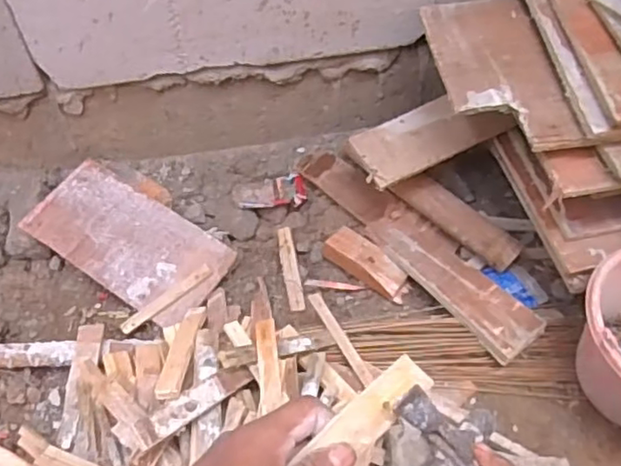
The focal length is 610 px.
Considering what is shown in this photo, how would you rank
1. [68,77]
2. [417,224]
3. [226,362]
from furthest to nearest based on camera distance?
[417,224] > [68,77] > [226,362]

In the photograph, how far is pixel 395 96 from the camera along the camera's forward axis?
1138 mm

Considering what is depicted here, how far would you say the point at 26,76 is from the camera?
0.94 m

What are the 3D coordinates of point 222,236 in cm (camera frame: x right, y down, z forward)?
(-15.2, 0.7, 105.4)

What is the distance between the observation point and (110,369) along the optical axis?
81.1 centimetres

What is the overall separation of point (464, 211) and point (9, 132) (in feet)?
2.54

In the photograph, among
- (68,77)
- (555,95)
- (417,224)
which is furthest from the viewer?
(417,224)

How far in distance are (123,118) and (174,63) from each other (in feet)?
0.48

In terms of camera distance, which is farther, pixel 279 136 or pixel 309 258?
pixel 279 136

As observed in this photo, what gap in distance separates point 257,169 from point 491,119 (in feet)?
1.40

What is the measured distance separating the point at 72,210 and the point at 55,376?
26.7cm

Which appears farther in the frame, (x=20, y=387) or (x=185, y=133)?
(x=185, y=133)

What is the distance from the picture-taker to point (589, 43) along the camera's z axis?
0.85 meters

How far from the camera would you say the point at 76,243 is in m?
0.98

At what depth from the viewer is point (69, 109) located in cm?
101.3

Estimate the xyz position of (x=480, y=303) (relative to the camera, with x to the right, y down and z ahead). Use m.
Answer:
(0.258, 0.108, 0.931)

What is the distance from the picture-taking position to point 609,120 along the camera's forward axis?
0.77m

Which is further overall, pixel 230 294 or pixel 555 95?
pixel 230 294

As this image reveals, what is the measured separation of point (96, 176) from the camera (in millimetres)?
1044

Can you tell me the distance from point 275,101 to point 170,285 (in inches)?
14.74

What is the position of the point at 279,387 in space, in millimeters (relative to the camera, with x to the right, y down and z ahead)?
(-37, 185, 737)

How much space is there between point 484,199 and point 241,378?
59.7 cm

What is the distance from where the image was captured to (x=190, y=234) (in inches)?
39.75
